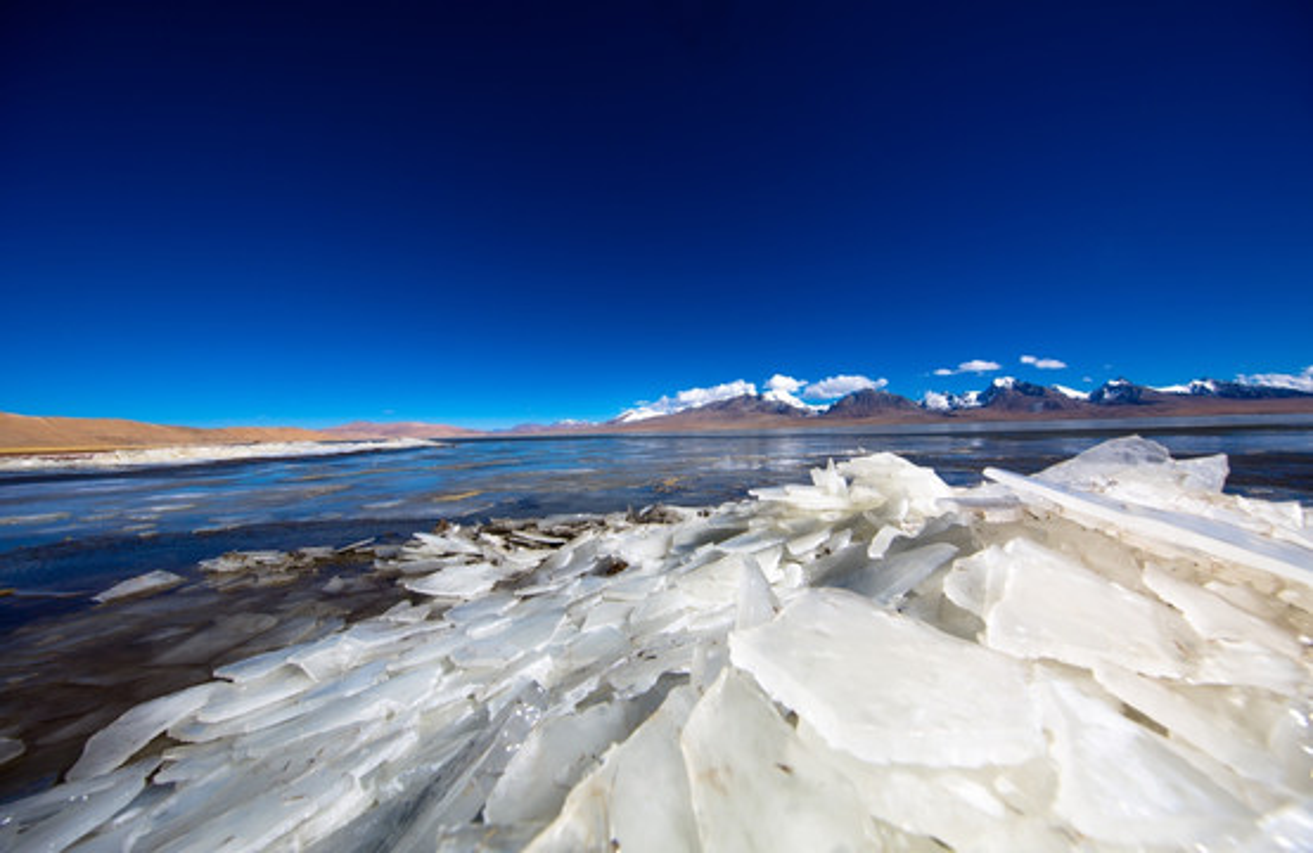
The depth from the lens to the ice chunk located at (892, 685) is 2.2 ft.
